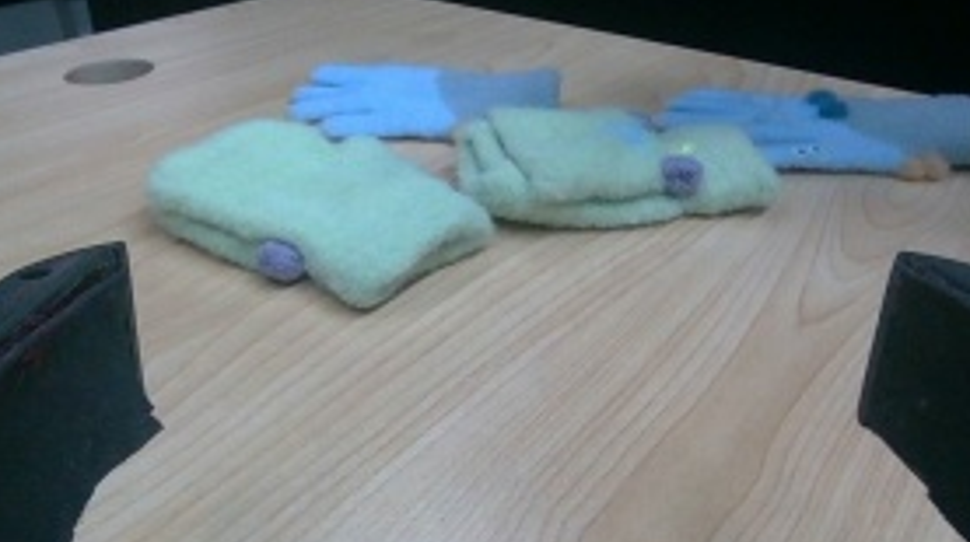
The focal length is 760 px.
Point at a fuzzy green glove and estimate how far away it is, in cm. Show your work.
Pixel: (309, 208)
Edges: (164, 157), (460, 255)
Apparent size = √((460 − 164)² + (255 − 157)²) = 312 px
Actual size ≈ 11.2 cm
Depth = focal length × actual size ÷ apparent size = 760 × 11.2 ÷ 312 = 27.3 cm
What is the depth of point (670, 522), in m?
0.16
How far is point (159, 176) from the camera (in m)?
0.26
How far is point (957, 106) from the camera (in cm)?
32.5
